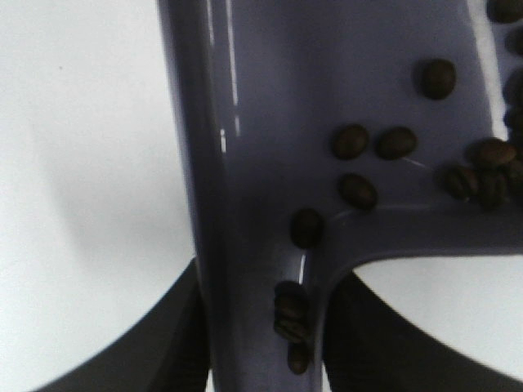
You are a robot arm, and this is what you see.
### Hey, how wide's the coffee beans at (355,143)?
About 0.011 m across.

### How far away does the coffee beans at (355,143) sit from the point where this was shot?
Looks like 0.111 m.

